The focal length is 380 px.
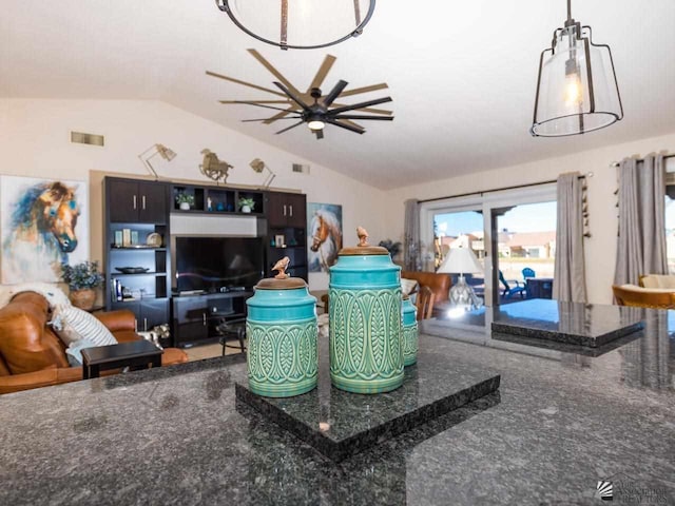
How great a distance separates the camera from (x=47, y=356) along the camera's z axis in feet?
6.55

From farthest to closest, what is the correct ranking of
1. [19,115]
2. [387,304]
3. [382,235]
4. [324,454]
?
[382,235], [19,115], [387,304], [324,454]

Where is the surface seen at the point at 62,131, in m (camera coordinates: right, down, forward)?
(-3.18, -1.41, 4.41)

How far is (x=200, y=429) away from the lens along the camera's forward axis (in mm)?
636

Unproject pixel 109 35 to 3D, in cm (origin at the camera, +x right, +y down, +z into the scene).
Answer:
(-193, -184, 323)

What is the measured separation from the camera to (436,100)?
3.95m

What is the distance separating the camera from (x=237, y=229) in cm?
560

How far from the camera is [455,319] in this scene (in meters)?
1.70

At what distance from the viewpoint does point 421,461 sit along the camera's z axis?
20.6 inches

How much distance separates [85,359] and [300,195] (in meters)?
4.40

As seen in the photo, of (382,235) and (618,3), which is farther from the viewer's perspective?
(382,235)

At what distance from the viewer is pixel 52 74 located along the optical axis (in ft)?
12.3

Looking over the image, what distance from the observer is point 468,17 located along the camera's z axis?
2.77 metres

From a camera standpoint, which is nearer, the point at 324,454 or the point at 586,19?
the point at 324,454

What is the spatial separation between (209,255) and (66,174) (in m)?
1.85

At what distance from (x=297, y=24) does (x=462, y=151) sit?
4341mm

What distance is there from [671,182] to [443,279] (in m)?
2.65

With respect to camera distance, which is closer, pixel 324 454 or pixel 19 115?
pixel 324 454

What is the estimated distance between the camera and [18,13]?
2771 millimetres

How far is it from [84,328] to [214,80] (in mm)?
3035

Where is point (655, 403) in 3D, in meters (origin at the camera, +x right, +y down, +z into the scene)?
(0.61, 0.29, 0.73)

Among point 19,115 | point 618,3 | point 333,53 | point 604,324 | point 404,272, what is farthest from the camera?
point 404,272

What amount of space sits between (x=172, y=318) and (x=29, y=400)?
4.26 meters
